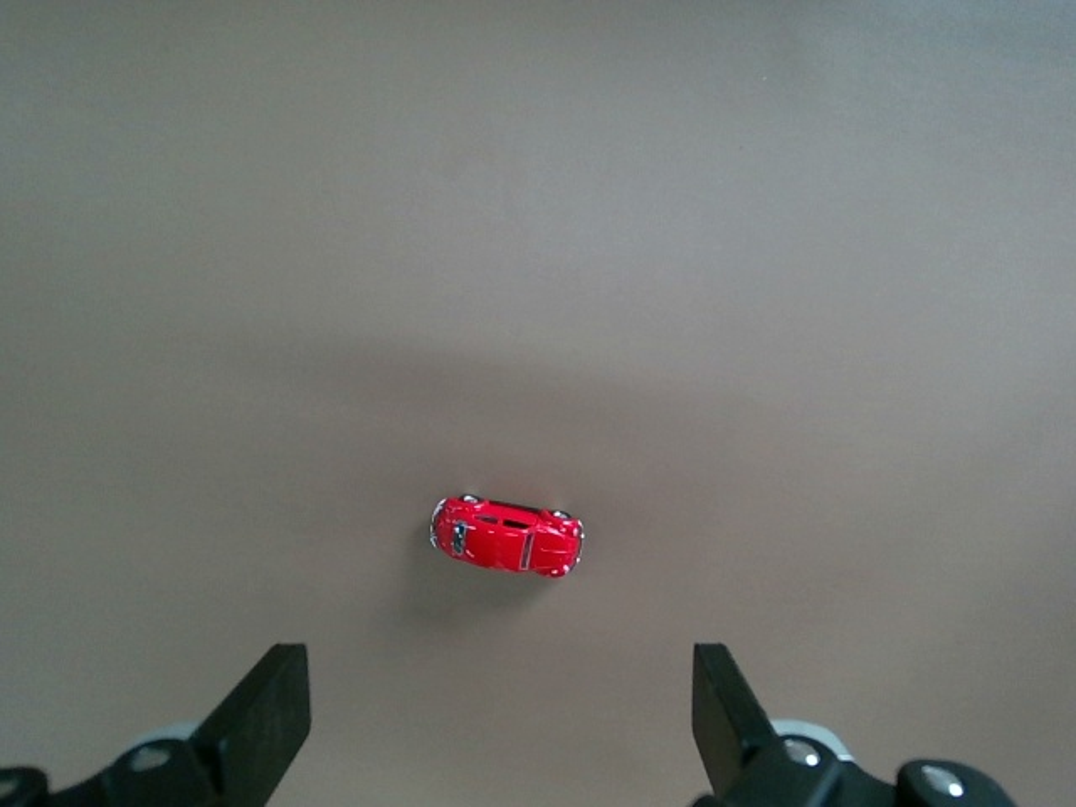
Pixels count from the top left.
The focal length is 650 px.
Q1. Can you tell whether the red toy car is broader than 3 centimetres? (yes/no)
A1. Yes

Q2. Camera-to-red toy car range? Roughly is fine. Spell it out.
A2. Forty-six centimetres

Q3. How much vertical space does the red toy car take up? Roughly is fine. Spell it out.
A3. Four centimetres

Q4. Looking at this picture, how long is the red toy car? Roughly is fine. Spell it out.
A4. Eleven centimetres

